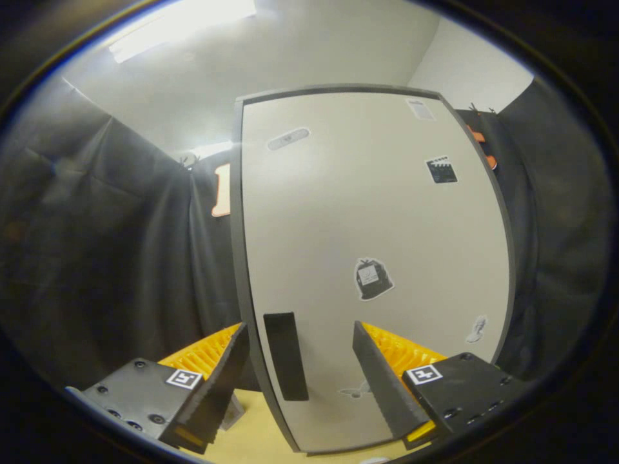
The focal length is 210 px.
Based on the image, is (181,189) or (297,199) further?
(181,189)

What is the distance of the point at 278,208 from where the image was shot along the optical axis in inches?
9.13

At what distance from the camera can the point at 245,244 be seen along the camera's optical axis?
0.737 ft

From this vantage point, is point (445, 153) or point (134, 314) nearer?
point (445, 153)

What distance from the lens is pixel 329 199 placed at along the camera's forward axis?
0.754ft

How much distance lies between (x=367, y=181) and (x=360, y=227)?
0.063 m

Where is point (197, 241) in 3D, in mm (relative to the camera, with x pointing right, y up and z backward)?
(-489, -46, -833)

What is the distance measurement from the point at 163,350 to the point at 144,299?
0.236 m

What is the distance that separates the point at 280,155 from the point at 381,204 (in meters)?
0.139

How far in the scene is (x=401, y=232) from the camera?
21.6 cm

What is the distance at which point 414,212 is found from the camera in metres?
0.220

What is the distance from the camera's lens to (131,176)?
525 mm

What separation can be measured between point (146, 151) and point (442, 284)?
3.222ft

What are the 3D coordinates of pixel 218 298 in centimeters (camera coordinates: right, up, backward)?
(-36.3, -30.2, -74.7)

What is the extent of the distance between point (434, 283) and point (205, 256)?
2.749 feet

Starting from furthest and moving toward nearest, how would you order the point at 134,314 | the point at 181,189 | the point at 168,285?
1. the point at 181,189
2. the point at 168,285
3. the point at 134,314

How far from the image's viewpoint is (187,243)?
817 millimetres

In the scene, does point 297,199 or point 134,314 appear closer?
point 297,199

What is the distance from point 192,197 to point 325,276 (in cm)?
95.9

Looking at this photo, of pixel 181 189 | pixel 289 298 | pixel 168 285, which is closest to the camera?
pixel 289 298

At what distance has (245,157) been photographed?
25.0 cm

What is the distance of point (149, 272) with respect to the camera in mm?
600

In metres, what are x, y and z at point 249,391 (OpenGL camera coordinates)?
(-0.207, -0.644, -0.514)
